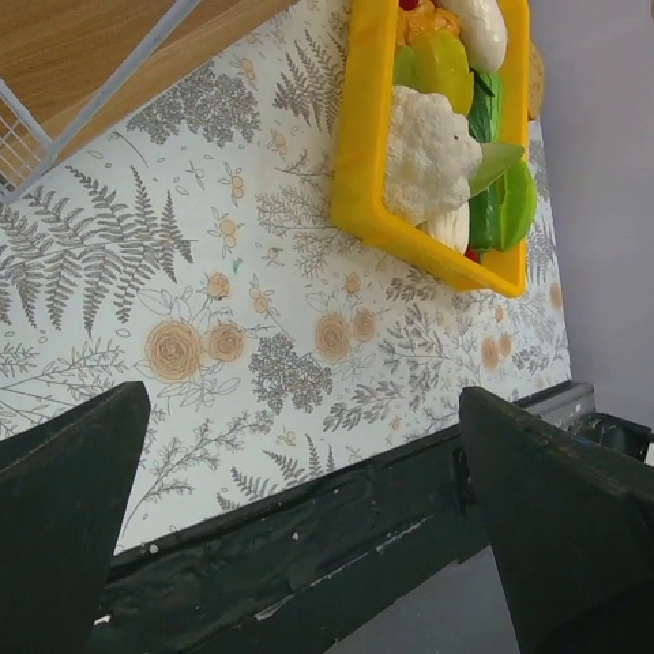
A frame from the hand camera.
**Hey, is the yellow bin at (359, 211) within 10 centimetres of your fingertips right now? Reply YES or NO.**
NO.

